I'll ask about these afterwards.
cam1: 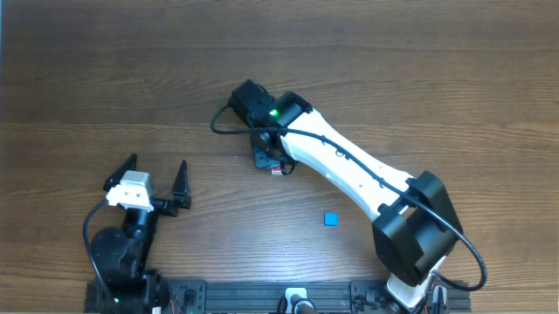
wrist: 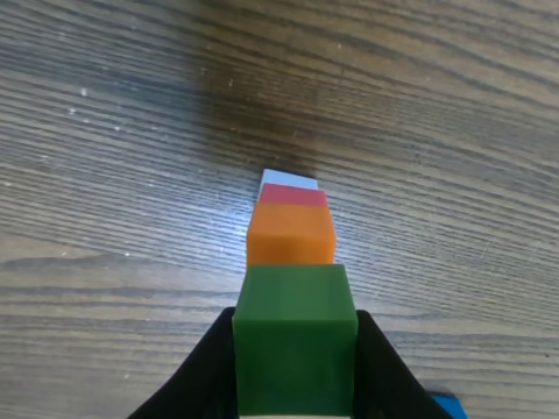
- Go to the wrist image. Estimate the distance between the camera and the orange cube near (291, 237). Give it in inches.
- 4.6 inches
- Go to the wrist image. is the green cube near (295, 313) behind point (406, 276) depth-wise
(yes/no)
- no
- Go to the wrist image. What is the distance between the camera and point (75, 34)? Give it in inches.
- 6.4 inches
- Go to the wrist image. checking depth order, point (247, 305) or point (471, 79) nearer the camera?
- point (247, 305)
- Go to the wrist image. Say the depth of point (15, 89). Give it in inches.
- 6.7 inches
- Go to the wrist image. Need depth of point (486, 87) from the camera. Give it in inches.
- 6.5 inches
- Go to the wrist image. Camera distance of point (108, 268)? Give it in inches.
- 8.0 inches
